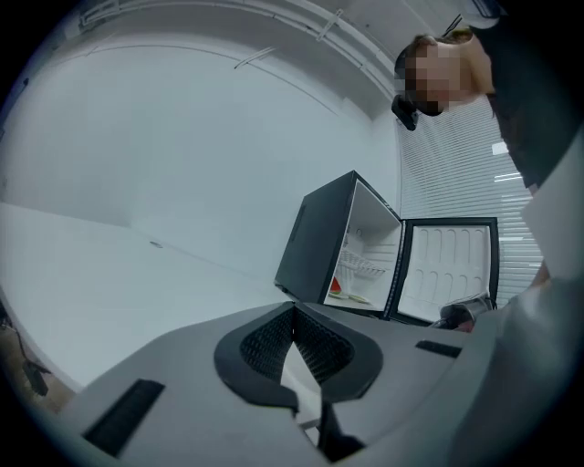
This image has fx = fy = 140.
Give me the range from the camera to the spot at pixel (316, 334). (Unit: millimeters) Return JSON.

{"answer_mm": 77}

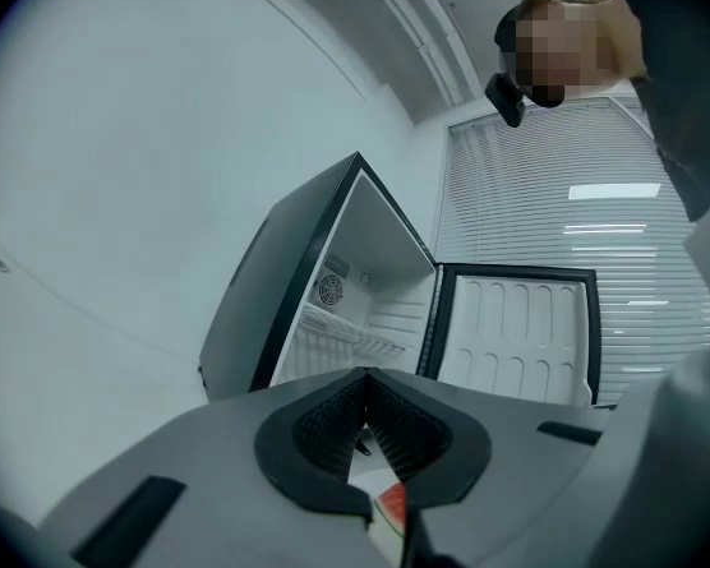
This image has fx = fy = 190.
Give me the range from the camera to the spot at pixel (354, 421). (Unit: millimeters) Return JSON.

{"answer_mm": 92}

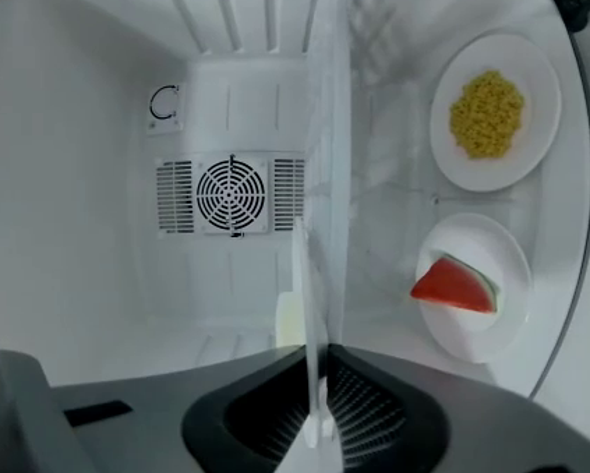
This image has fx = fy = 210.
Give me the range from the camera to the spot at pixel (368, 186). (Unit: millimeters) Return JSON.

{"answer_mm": 260}

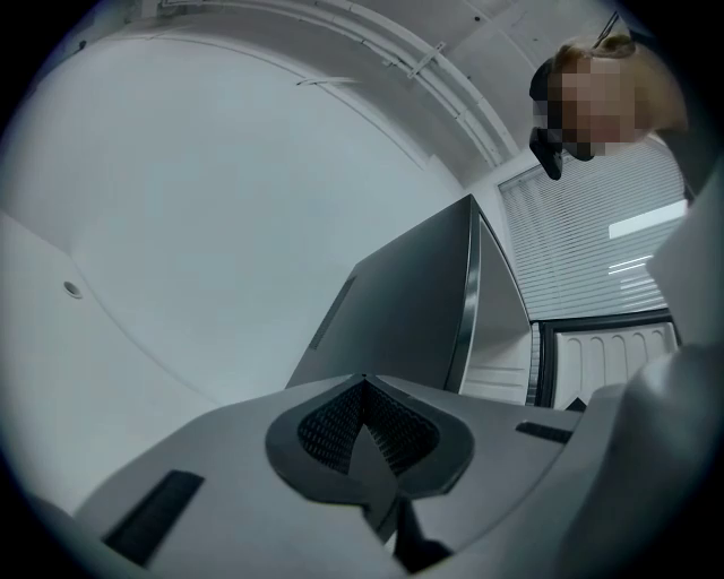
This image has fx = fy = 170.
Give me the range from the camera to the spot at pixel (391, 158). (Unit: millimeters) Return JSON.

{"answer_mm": 770}

